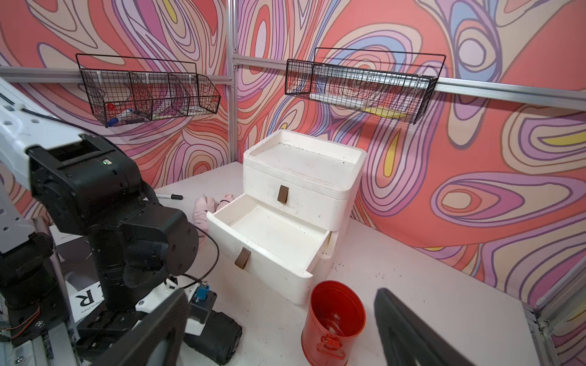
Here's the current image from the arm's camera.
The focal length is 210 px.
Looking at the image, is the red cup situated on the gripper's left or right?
Pretty sure it's right.
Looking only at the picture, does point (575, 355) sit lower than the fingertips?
Yes.
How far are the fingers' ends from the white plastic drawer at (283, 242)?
I'd put it at 0.429 metres.
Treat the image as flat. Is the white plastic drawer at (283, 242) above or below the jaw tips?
In the image, the white plastic drawer at (283, 242) is above the jaw tips.
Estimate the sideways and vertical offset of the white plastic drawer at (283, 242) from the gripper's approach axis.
Move the gripper 0.001 metres left and 0.267 metres down.
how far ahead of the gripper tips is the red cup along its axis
Approx. 0.201 metres.
